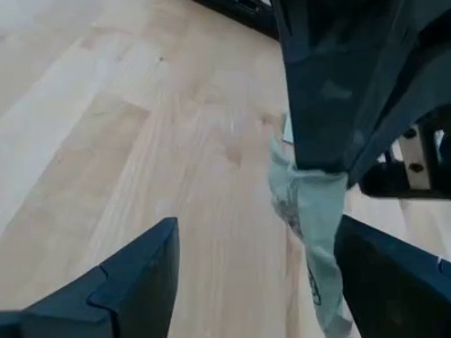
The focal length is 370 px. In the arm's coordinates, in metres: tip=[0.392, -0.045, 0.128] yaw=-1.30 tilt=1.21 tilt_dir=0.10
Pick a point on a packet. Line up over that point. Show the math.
Packet: at (308, 222)
Where the gripper would land: (252, 228)
Error right in the picture ≈ 0.004 m
Error up in the picture ≈ -0.011 m
Picture right, in the arm's axes = (cos(yaw), sin(yaw)) = (cos(-1.30), sin(-1.30)) = (0.267, -0.964)
Picture up, in the arm's axes = (-sin(yaw), cos(yaw)) = (0.964, 0.267)
Move = error right × picture right + error up × picture up = 0.004 × (0.267, -0.964) + (-0.011) × (0.964, 0.267) = (-0.010, -0.007) m
Target = tip + move = (0.392, -0.045) + (-0.010, -0.007) = (0.382, -0.052) m
Distance to move = √((-0.010)² + (-0.007)²) = 0.012 m
Lined up to begin with (within 0.02 m)? 0.012 < 0.02, so yes
